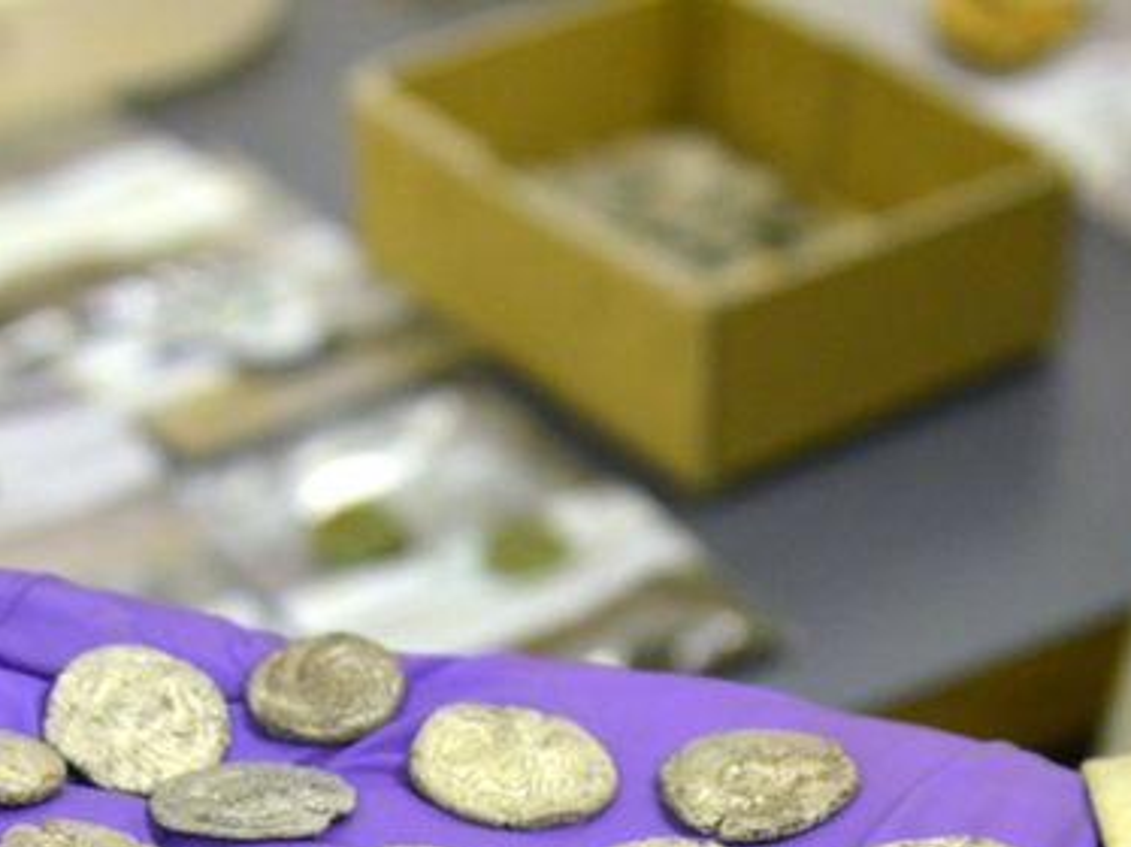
Seen from the camera, the spot at column 1093, row 579 lies at a depth of 18.2 inches.
Of the spot at column 19, row 624 and the spot at column 700, row 645, the lower depth value goes to the spot at column 19, row 624.
The tarnished coin at column 757, row 784 lies at roughly 13.7 inches from the camera.
The distance between the lens and the spot at column 545, row 730 is 13.8 inches.
The tarnished coin at column 757, row 784 and the spot at column 19, row 624 sit about 3.0 inches from each other.
